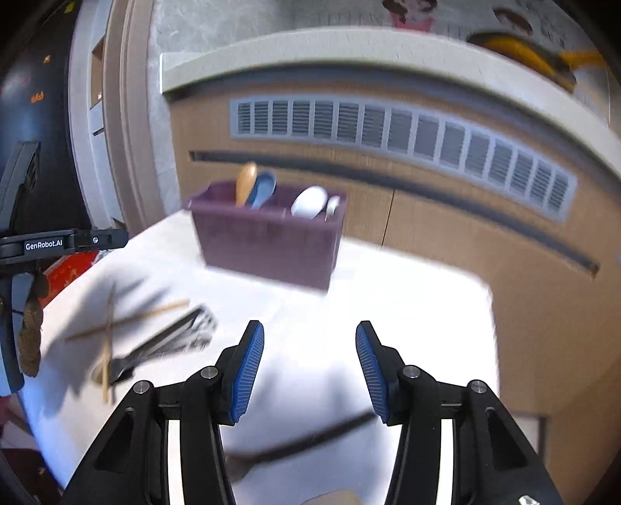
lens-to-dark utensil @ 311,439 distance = 15.7 cm
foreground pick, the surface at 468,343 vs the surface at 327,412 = The surface at 327,412
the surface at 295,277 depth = 30.0 cm
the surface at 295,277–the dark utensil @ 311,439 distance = 19.2 cm
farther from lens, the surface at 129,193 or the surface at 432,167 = The surface at 129,193
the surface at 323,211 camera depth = 29.4 cm
